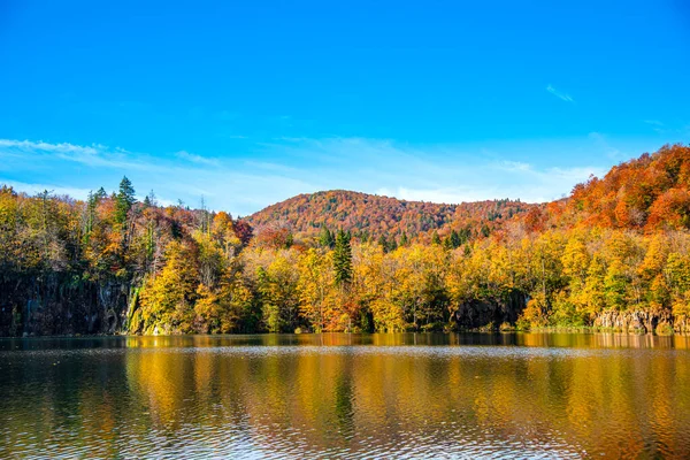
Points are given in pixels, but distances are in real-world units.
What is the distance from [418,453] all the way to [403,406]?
26.4 ft

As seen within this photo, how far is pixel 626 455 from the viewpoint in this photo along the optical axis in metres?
19.2

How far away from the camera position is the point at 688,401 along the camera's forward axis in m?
27.7

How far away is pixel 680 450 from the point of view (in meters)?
19.7

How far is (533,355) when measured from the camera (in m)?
49.1

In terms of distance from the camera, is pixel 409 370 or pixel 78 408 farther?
pixel 409 370

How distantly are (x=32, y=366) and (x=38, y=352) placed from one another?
15.3 m

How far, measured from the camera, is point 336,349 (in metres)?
60.5

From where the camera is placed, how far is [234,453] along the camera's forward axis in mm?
20156

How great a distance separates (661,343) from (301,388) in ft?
146

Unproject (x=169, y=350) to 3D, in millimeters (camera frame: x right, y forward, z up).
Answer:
(-18852, 61031, -12918)

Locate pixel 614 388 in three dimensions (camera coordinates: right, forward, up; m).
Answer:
(15.07, 31.72, -8.83)

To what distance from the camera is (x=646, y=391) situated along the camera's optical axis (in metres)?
30.4

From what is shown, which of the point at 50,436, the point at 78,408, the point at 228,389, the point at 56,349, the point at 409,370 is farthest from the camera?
the point at 56,349

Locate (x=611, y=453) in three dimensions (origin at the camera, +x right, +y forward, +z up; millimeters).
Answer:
(9151, 19516, -7688)

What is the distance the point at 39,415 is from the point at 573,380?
2945cm

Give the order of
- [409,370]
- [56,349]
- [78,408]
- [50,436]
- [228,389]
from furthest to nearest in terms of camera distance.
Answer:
[56,349] > [409,370] > [228,389] > [78,408] > [50,436]

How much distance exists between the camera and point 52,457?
19.5 metres

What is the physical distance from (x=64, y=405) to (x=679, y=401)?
3044 cm

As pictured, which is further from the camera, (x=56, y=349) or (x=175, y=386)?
(x=56, y=349)

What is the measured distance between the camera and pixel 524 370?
3944 cm

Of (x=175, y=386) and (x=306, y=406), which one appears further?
(x=175, y=386)

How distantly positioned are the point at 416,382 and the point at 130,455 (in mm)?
19436
